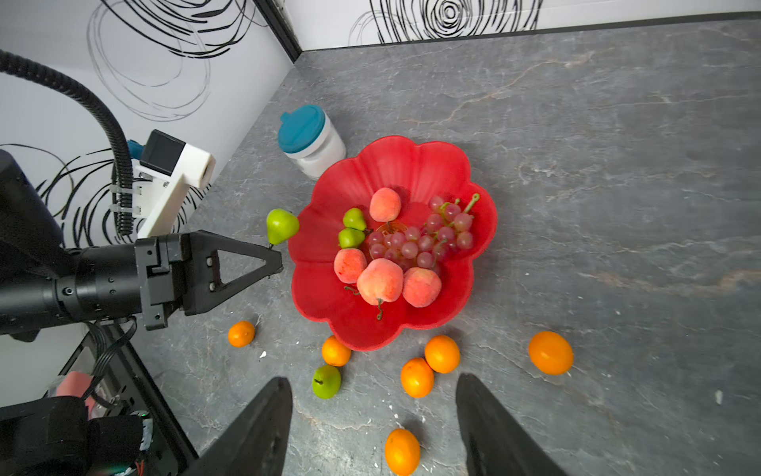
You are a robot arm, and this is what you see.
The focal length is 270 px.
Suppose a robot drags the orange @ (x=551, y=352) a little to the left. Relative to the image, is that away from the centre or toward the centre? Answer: toward the centre
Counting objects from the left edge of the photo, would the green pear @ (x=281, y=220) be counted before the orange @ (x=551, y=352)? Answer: yes
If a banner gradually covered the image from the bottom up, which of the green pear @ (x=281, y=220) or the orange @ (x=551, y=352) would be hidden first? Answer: the orange
